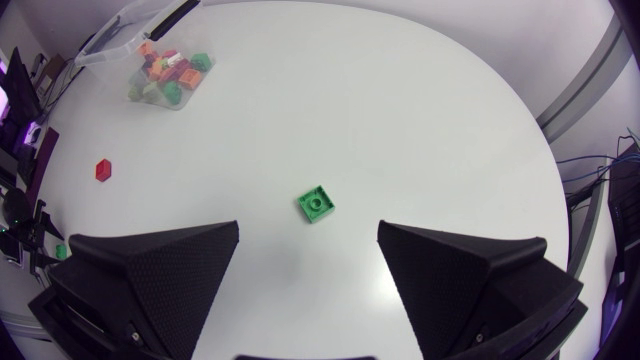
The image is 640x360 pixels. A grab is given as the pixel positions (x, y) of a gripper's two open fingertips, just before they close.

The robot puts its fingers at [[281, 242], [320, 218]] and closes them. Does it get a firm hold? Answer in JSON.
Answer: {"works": false, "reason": "finger_hits_object"}

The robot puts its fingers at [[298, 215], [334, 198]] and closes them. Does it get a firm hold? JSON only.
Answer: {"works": true}

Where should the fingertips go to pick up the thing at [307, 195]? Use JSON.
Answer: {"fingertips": [[297, 218], [335, 194]]}

